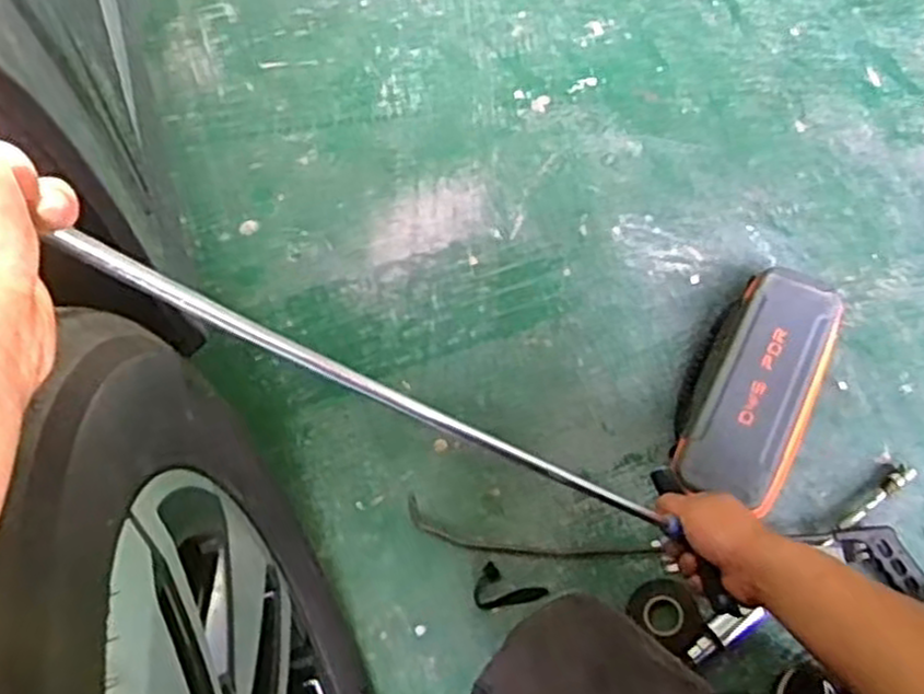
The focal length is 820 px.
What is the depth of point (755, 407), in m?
1.043
